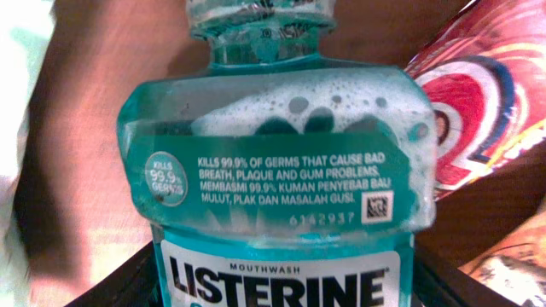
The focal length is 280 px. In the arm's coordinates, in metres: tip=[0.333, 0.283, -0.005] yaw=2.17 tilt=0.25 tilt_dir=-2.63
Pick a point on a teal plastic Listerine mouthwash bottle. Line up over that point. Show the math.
Teal plastic Listerine mouthwash bottle: at (277, 144)
Spot straight below the gripper: (269, 244)
Offset right in the image ≈ 0.000 m
Offset up in the image ≈ 0.045 m
Image right, in the arm's axes = (cos(yaw), sin(yaw)) = (cos(2.17), sin(2.17)) = (-0.564, 0.826)
Image up, in the arm's axes = (-sin(yaw), cos(yaw)) = (-0.826, -0.564)
Move = offset right * image right + offset up * image up = 0.000 * (-0.564, 0.826) + 0.045 * (-0.826, -0.564) = (-0.037, -0.025) m
Target = tip + move = (0.333, 0.283) + (-0.037, -0.025) = (0.296, 0.258) m
Distance to move = sqrt((-0.037)^2 + (-0.025)^2) = 0.045 m
Lined up to begin with (within 0.02 m)? 0.045 >= 0.02, so no
